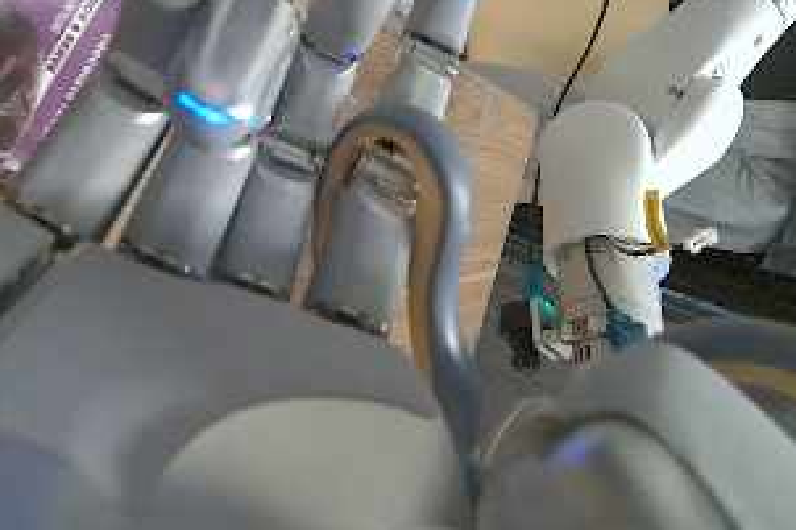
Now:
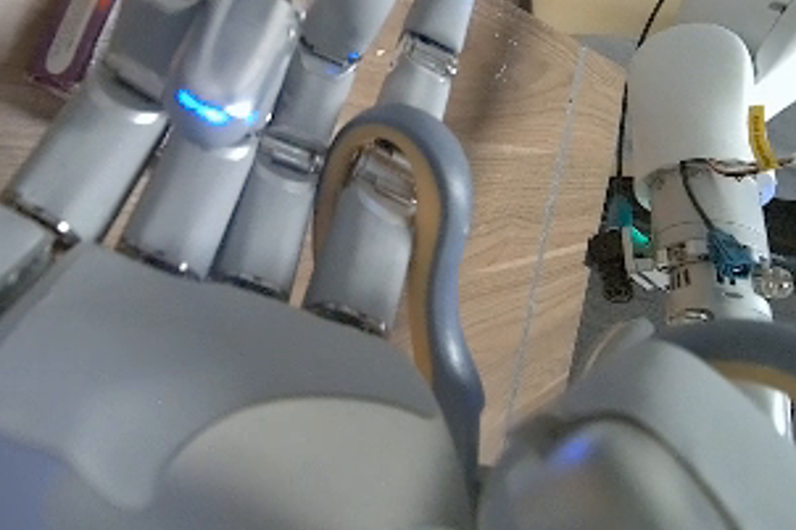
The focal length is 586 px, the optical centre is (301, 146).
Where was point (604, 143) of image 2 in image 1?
[510, 179]
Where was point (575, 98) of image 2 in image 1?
[482, 135]
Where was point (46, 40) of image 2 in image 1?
out of view
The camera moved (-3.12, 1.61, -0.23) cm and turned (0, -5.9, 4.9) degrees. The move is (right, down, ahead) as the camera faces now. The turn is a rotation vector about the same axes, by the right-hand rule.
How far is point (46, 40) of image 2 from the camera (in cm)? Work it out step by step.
Same point in image 1: out of view, so can't triangulate
Depth ≈ 20.3 cm
